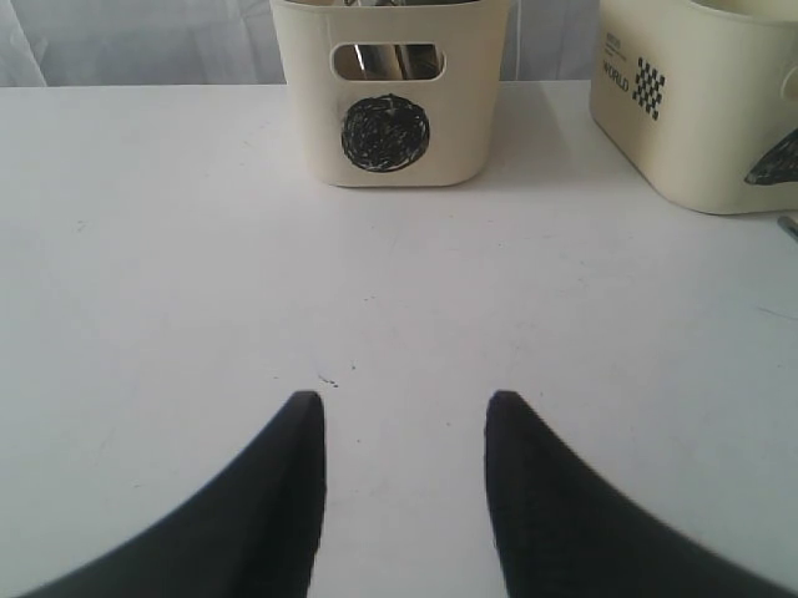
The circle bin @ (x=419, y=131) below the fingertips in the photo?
no

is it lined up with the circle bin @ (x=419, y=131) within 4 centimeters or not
yes

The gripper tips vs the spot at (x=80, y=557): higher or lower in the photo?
higher

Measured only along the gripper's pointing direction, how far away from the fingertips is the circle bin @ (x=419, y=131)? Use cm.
36.5

